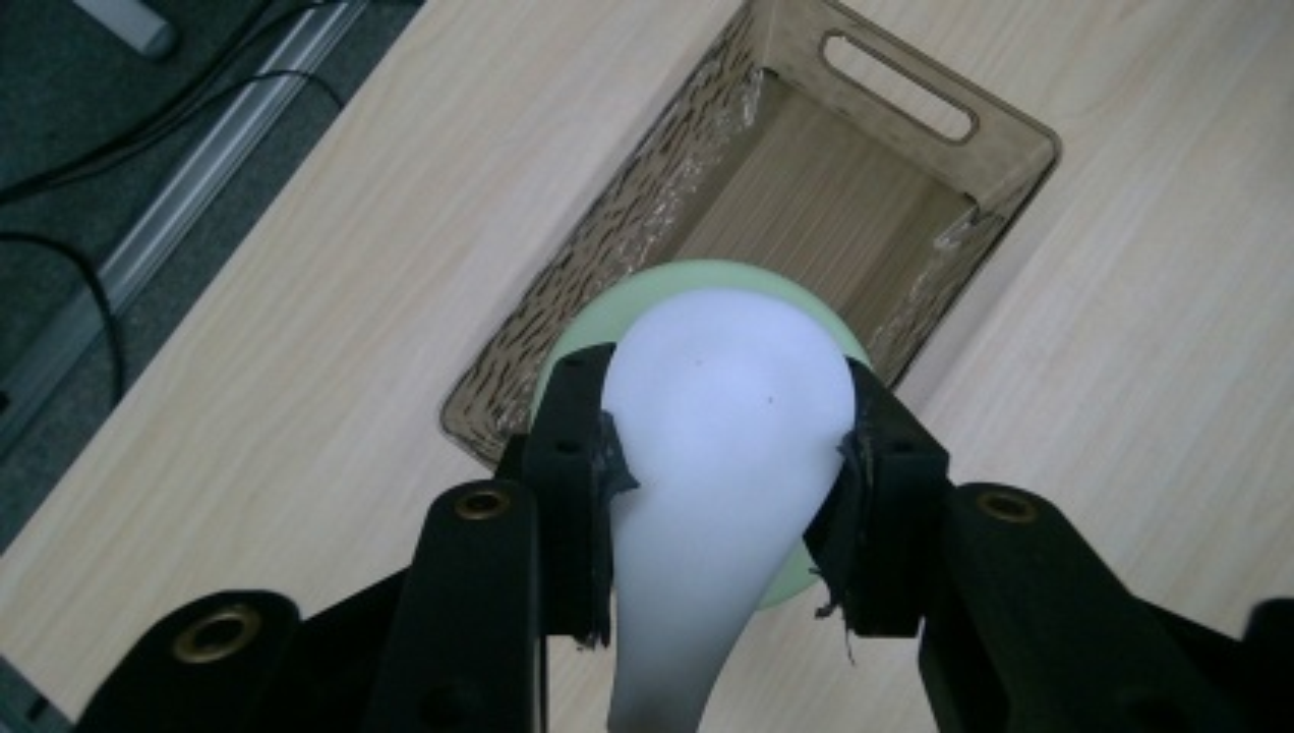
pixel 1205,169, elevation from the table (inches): 0.0
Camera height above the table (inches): 14.1
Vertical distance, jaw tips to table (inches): 9.6
